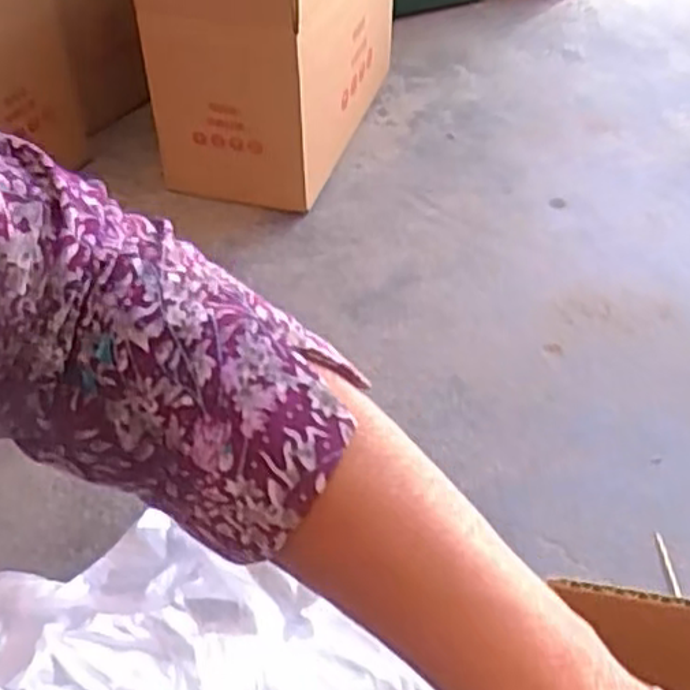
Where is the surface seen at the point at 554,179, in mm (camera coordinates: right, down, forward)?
(268, -213, 1117)

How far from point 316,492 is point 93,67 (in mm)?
1192

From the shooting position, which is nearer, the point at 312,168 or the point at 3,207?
the point at 3,207

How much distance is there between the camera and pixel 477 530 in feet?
0.903

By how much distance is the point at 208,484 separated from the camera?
0.907 ft

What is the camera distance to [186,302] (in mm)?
274

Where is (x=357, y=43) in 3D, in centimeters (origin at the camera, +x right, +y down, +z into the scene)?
(1.7, -39.3, 109.8)

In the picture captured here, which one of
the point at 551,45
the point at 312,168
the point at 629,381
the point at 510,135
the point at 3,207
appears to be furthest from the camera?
the point at 551,45

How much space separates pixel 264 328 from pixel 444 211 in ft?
2.691

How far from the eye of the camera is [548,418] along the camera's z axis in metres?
0.816

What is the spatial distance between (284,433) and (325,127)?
823mm

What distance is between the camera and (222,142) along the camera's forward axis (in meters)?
1.021

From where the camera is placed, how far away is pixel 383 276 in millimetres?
967

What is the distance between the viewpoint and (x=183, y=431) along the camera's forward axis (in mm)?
274

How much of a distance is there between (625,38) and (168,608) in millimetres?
1182

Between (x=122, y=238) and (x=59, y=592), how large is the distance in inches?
19.32

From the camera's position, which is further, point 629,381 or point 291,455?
point 629,381

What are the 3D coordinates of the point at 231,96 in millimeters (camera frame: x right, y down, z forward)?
(-132, -290, 980)

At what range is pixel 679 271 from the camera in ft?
3.234

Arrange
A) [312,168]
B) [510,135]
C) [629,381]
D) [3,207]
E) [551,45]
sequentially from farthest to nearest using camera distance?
[551,45], [510,135], [312,168], [629,381], [3,207]

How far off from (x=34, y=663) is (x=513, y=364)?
512mm

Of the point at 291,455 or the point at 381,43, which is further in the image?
the point at 381,43

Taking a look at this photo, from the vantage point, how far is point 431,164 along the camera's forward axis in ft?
3.804
